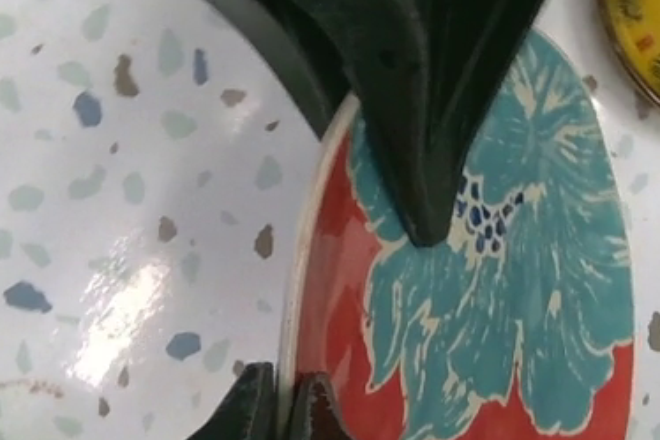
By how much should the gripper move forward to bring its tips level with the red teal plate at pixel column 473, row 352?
4.2 cm
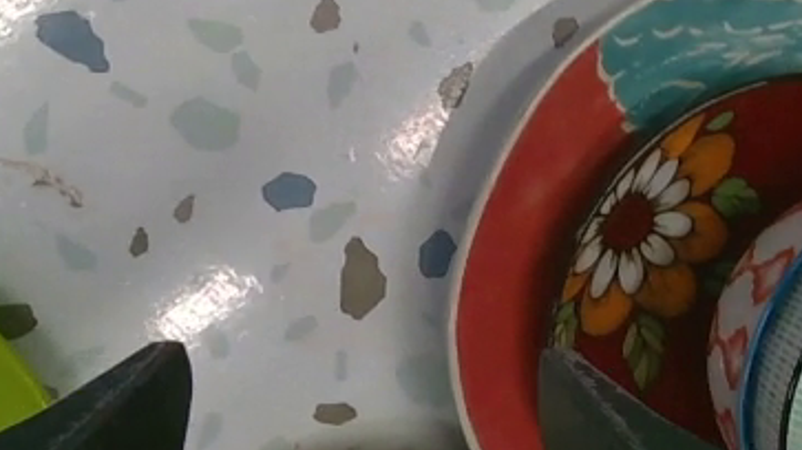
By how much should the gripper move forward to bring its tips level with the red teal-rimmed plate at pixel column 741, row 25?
13.7 cm
